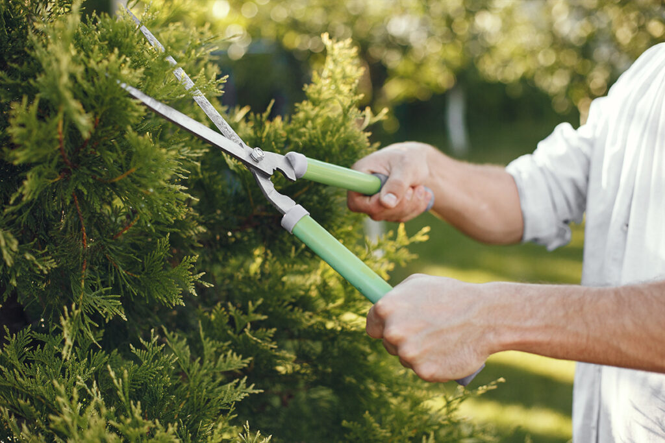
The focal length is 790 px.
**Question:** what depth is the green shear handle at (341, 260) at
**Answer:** 30.5 inches

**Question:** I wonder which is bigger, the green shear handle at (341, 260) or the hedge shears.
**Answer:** the hedge shears

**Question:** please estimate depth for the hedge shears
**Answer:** 32.1 inches

